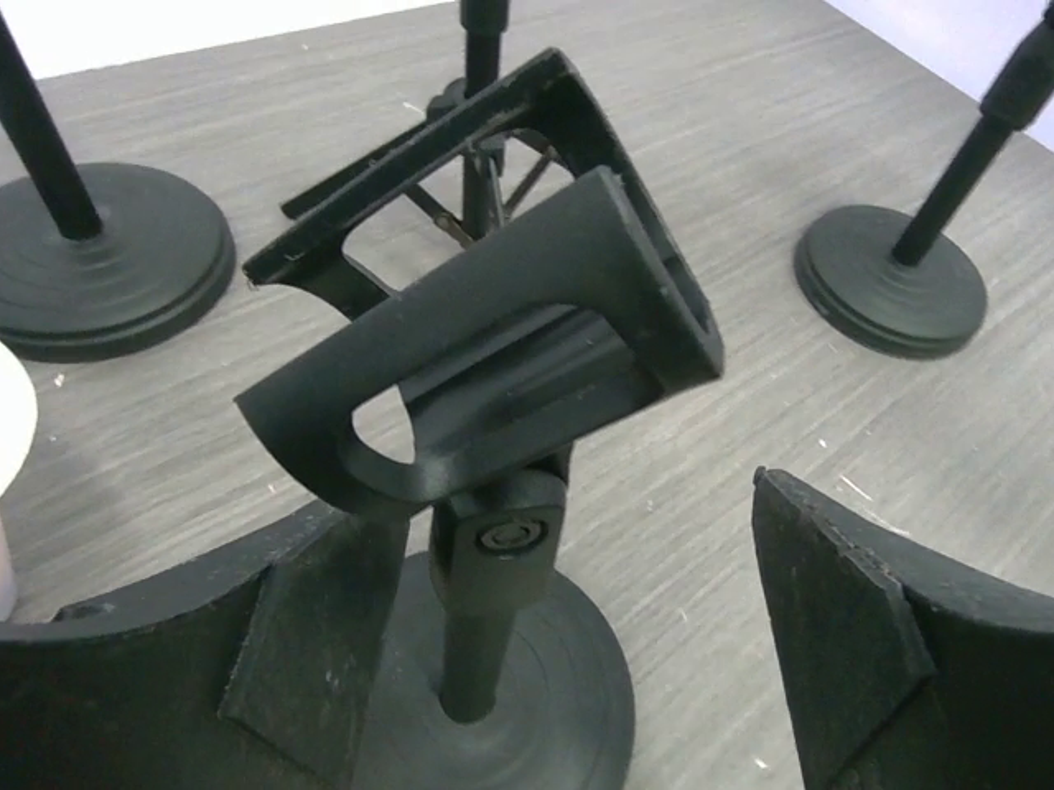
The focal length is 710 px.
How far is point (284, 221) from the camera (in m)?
0.357
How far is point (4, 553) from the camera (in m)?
0.203
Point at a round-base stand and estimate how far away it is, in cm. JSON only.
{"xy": [904, 308], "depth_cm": 37.5}
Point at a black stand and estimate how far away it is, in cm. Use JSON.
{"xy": [86, 255], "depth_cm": 29.7}
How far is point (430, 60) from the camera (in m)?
0.462
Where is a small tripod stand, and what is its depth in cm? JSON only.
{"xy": [488, 209], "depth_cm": 32.8}
